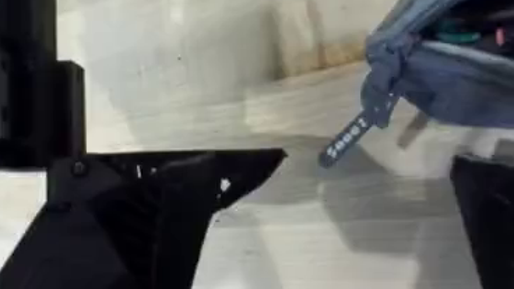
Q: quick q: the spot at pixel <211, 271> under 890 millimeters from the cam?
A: yes
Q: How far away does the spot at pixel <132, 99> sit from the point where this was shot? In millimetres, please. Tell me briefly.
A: 405 millimeters.
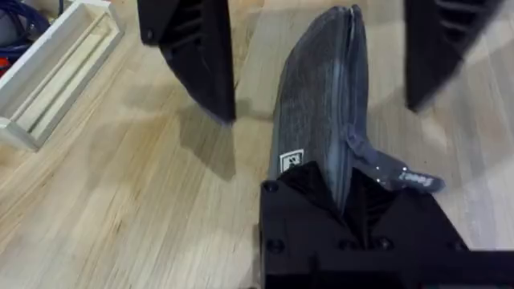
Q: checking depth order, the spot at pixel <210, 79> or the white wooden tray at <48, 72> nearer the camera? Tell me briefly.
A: The spot at pixel <210, 79> is nearer the lens.
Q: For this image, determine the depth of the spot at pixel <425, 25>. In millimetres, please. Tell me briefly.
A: It's roughly 128 millimeters from the lens.
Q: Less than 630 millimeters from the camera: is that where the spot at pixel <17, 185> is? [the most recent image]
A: yes
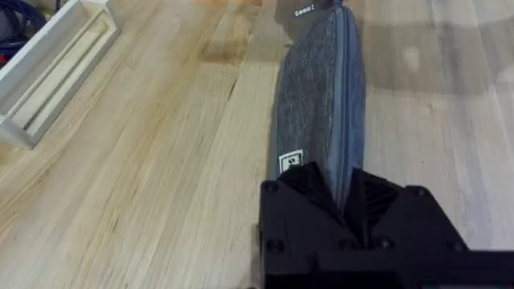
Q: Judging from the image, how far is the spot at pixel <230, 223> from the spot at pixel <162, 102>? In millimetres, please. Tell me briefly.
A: Just about 151 millimeters.
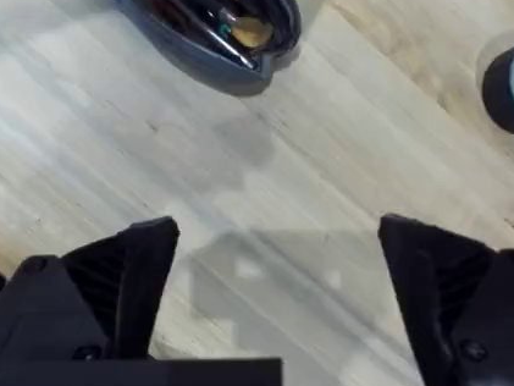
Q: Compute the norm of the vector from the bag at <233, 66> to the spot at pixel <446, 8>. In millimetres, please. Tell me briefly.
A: Roughly 239 millimeters in a straight line.
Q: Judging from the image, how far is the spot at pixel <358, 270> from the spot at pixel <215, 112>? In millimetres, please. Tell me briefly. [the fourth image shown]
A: Straight line: 214 millimeters.
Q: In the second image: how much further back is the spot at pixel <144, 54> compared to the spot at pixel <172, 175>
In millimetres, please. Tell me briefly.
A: About 84 millimeters further away.
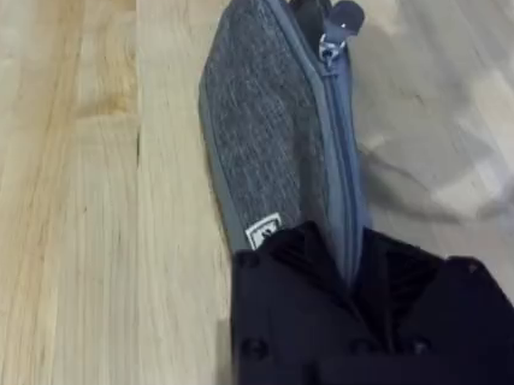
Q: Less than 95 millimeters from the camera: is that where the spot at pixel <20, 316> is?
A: no
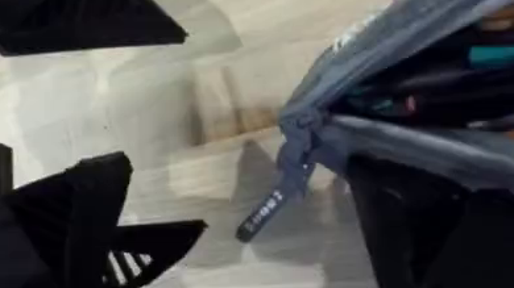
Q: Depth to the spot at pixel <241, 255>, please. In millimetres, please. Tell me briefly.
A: Somewhere near 298 millimeters.
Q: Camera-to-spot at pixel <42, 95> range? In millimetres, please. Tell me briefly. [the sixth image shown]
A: Its depth is about 392 millimeters.
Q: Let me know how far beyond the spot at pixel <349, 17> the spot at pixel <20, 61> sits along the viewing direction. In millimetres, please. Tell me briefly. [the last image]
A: About 141 millimeters.
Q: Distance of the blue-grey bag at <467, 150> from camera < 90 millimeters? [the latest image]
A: no
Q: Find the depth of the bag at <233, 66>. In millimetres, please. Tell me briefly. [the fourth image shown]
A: Close to 406 millimeters.
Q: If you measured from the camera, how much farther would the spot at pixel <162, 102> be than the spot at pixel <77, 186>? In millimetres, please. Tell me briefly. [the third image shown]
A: Around 49 millimeters, I think.
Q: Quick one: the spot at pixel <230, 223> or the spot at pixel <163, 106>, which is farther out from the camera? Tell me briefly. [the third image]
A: The spot at pixel <163, 106> is the more distant one.
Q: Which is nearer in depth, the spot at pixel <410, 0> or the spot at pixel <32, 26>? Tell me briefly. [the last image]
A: The nearer one is the spot at pixel <410, 0>.
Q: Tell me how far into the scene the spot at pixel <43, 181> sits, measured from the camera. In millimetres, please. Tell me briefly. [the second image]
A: The spot at pixel <43, 181> sits about 266 millimeters away.
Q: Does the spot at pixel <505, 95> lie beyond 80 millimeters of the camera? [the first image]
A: yes
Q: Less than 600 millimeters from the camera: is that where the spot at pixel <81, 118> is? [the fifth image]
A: yes
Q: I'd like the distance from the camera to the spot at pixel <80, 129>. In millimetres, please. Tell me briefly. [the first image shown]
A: That's 262 millimeters.
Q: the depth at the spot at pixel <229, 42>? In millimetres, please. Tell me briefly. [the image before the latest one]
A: Roughly 255 millimeters from the viewpoint.
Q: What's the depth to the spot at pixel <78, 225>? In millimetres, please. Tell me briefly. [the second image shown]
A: 245 millimeters from the camera.
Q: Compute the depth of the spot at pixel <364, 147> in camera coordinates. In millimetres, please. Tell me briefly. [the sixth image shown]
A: The depth is 201 millimeters.
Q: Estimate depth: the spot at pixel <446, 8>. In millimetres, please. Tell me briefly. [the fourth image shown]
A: It's about 460 millimeters away.
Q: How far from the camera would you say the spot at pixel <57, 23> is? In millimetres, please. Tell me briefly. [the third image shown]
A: The camera is 314 millimeters from the spot at pixel <57, 23>.
